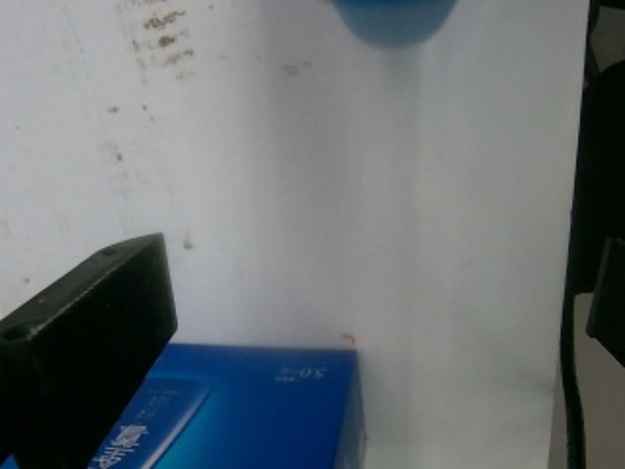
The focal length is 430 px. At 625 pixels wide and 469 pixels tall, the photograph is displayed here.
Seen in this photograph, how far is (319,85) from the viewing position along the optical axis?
253 mm

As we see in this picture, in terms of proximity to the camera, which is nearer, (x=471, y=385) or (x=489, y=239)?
(x=489, y=239)

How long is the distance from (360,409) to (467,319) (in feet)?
0.346

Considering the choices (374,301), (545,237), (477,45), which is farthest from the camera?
(374,301)

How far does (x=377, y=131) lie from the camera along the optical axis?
255mm

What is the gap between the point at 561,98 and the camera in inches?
8.89

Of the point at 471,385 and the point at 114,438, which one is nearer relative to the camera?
the point at 114,438

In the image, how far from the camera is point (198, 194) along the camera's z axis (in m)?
0.297

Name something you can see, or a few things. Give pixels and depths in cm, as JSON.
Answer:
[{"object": "blue box", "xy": [247, 409], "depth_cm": 27.0}]

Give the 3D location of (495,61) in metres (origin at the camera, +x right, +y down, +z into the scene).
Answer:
(0.101, -0.095, 0.227)

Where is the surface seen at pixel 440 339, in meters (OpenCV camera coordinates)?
(0.091, 0.074, 0.295)

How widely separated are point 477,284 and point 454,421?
0.118 metres

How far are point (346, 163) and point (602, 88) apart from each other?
260 mm

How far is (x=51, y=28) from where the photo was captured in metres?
0.278

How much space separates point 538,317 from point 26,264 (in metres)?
0.390

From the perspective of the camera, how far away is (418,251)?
0.275m

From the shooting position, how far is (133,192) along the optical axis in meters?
0.308

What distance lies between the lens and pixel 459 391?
0.307m
